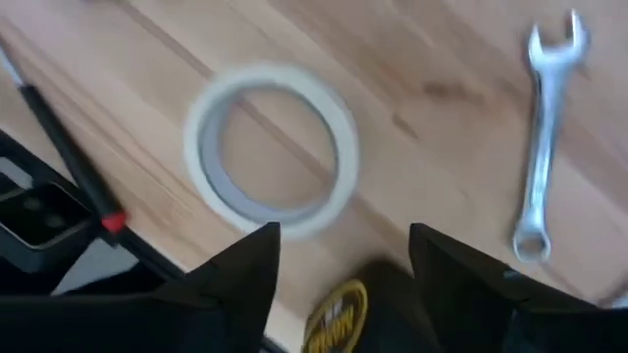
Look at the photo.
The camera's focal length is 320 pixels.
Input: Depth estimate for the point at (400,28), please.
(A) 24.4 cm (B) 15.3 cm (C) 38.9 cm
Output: B
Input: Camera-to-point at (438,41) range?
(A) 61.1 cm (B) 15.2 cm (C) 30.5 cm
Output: B
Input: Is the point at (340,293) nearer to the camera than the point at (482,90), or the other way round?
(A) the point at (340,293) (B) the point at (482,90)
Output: B
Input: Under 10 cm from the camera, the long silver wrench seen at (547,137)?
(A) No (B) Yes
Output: A
